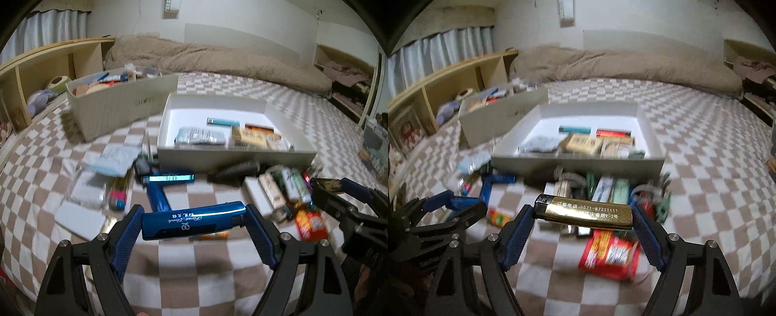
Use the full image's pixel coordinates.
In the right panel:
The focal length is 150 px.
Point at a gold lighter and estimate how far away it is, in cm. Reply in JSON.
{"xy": [587, 214], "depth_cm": 11.1}
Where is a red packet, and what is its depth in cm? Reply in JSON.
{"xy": [610, 254], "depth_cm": 14.9}
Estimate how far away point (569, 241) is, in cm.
17.1
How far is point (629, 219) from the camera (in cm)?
10.8
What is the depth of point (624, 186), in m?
0.213
